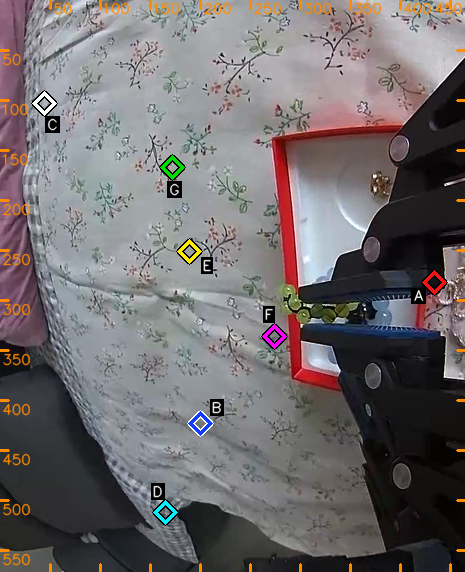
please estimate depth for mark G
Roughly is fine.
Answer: ~0.30 m.
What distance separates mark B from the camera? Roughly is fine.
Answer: ~0.44 m.
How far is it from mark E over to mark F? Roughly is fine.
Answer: ~0.12 m.
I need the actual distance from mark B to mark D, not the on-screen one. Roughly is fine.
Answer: ~0.46 m.
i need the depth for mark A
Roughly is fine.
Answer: ~0.07 m.
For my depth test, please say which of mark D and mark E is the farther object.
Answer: Mark D.
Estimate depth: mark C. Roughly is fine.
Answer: ~0.33 m.
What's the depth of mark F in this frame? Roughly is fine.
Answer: ~0.31 m.
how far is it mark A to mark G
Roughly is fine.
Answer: ~0.28 m.
